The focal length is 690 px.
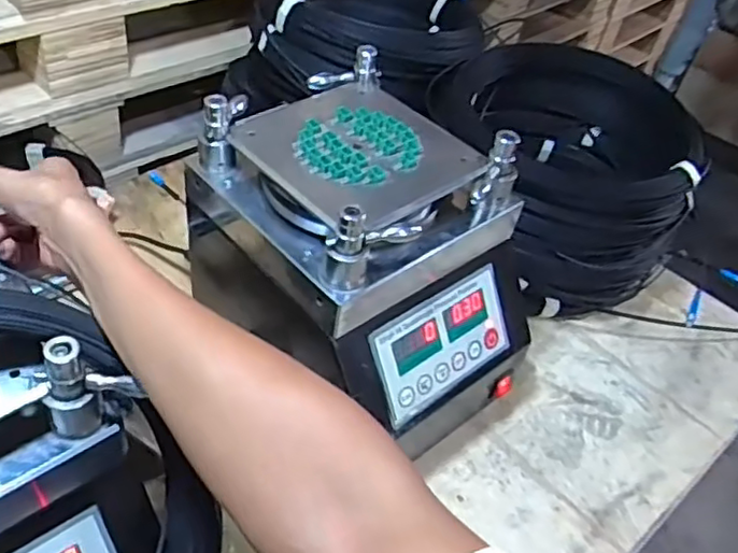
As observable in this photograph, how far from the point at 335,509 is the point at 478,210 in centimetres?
38.7

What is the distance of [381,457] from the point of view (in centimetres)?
31.4

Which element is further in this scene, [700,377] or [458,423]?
[700,377]

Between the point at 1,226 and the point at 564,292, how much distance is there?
609mm

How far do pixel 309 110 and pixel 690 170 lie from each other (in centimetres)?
43.2

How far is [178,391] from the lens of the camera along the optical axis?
1.141ft

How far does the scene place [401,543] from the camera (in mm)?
285

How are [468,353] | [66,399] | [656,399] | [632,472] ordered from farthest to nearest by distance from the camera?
[656,399]
[632,472]
[468,353]
[66,399]

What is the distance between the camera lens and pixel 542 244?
78.5 cm

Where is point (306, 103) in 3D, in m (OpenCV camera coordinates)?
(-0.061, -0.163, 0.644)

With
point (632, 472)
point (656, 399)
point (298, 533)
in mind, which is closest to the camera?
point (298, 533)

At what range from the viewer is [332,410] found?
326 mm

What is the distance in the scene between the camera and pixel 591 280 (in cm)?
81.9

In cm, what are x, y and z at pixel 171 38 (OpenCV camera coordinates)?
(-31.8, -38.2, 107.1)

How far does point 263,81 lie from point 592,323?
546 mm

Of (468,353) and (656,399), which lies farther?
(656,399)

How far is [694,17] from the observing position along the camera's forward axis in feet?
5.645

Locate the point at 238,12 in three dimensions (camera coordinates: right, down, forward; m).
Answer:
(-0.221, -0.442, 1.127)

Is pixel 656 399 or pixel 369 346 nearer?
pixel 369 346

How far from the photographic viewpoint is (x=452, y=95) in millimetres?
863

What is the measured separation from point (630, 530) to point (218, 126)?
0.544m

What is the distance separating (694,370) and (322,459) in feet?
2.264

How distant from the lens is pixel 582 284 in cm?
82.4
